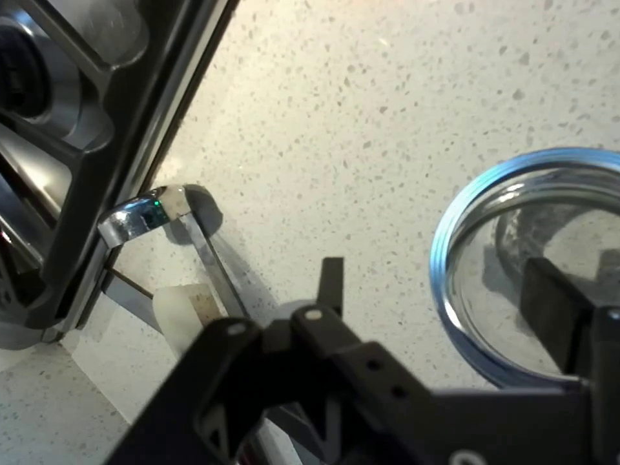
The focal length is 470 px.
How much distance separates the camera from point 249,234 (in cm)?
30.5

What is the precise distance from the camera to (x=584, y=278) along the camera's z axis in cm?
20.3

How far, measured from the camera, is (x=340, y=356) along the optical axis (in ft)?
0.318

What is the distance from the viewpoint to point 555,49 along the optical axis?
182 millimetres

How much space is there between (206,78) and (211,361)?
0.213 meters

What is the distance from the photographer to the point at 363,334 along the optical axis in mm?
285

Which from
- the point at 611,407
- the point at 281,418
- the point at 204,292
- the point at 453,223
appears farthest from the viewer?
the point at 204,292

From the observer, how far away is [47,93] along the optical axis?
38.6 centimetres

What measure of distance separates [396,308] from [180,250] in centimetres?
16.5

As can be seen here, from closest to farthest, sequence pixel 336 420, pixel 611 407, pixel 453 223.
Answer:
1. pixel 611 407
2. pixel 336 420
3. pixel 453 223

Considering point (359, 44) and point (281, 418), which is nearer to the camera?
point (359, 44)

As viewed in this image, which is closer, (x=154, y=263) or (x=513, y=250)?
(x=513, y=250)

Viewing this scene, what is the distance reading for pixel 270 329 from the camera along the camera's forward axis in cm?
12.6

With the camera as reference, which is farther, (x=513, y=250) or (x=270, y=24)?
(x=270, y=24)

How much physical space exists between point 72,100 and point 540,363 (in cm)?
37.8

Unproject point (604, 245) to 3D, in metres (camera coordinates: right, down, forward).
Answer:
(0.126, 0.005, 0.195)

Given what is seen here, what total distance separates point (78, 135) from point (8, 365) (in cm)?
23.1

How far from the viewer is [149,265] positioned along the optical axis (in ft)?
1.215

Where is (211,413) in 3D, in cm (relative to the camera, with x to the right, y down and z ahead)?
(-1.8, 3.4, 9.0)

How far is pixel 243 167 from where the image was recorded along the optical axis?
0.287 metres

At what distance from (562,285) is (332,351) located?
7.8 centimetres

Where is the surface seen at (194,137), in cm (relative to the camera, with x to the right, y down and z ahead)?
(-7.1, -5.9, 29.9)

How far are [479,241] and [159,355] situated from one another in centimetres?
29.3
